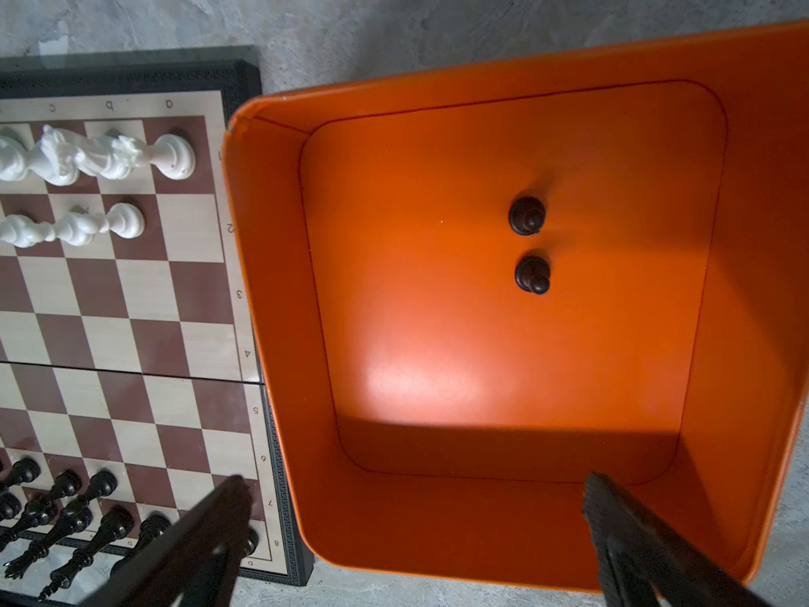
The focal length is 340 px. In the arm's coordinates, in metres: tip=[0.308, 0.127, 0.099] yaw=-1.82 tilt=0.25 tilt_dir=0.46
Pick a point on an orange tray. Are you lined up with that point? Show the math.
Orange tray: at (457, 390)
Spot straight below the gripper: (439, 352)
Error right in the picture ≈ 0.010 m
Error up in the picture ≈ -0.021 m
Picture right, in the arm's axes = (cos(yaw), sin(yaw)) = (cos(-1.82), sin(-1.82)) = (-0.247, -0.969)
Picture up, in the arm's axes = (-sin(yaw), cos(yaw)) = (0.969, -0.247)
Move = error right × picture right + error up × picture up = 0.010 × (-0.247, -0.969) + (-0.021) × (0.969, -0.247) = (-0.023, -0.005) m
Target = tip + move = (0.308, 0.127) + (-0.023, -0.005) = (0.285, 0.122) m
Length of the move = √((-0.023)² + (-0.005)²) = 0.024 m
Lined up (within 0.02 m)? 0.024 ≥ 0.02, so no
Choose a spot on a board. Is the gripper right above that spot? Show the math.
Board: at (86, 361)
Spot straight below the gripper: (439, 352)
Error right in the picture ≈ -0.206 m
Error up in the picture ≈ -0.013 m
Picture right, in the arm's axes = (cos(yaw), sin(yaw)) = (cos(-1.82), sin(-1.82)) = (-0.247, -0.969)
Picture up, in the arm's axes = (-sin(yaw), cos(yaw)) = (0.969, -0.247)
Move = error right × picture right + error up × picture up = -0.206 × (-0.247, -0.969) + (-0.013) × (0.969, -0.247) = (0.038, 0.203) m
Target = tip + move = (0.308, 0.127) + (0.038, 0.203) = (0.346, 0.330) m
Length of the move = √(0.038² + 0.203²) = 0.207 m
Lined up (within 0.02 m)? 0.207 ≥ 0.02, so no
